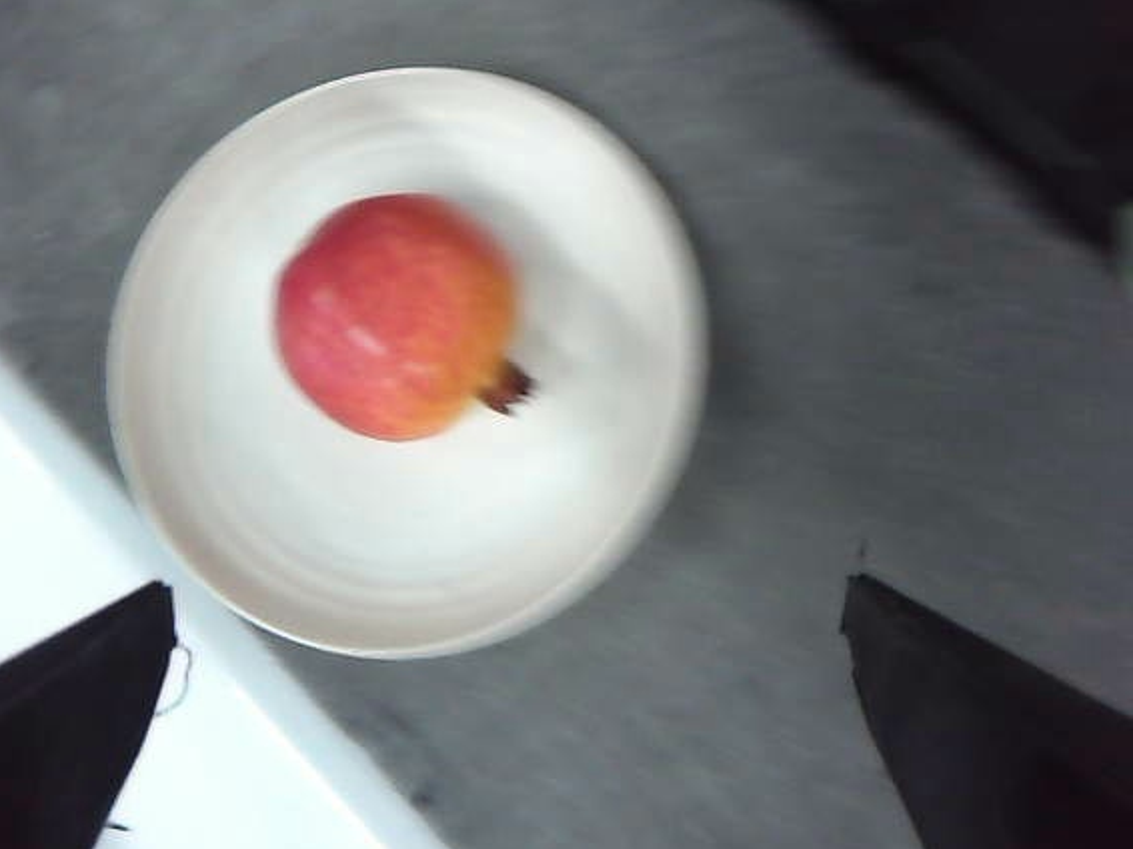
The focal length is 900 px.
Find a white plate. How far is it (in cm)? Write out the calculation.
Position in the image: (361, 545)
Endpoints: (234, 130), (586, 590)
Size in pixels = √((586 − 234)² + (590 − 130)²) = 579 px
Physical size ≈ 20.2 cm
Distance = focal length × physical size ÷ size in pixels = 900 × 20.2 ÷ 579 = 31.4 cm
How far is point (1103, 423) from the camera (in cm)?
30.7
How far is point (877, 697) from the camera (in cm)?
10.5
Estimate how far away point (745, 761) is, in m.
0.312
